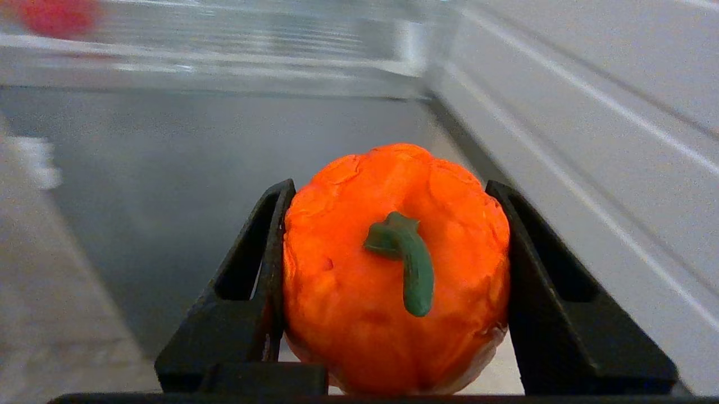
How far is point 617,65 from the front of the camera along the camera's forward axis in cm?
20.9

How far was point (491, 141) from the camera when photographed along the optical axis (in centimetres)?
30.3

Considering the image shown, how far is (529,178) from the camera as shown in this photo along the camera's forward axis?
27.8cm

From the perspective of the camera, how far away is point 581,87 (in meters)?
0.227

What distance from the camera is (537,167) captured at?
0.885 feet

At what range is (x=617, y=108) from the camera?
0.724 feet

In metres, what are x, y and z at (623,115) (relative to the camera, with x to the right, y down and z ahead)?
(0.163, -0.055, 0.221)

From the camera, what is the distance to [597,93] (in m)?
0.222

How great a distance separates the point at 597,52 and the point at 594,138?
5.4 centimetres

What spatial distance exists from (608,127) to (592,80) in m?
0.032

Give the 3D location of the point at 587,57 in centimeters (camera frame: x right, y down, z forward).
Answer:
(13.8, -8.9, 21.8)

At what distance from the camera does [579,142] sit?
243 millimetres

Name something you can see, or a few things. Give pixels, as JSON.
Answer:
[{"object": "orange pepper", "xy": [359, 281]}]
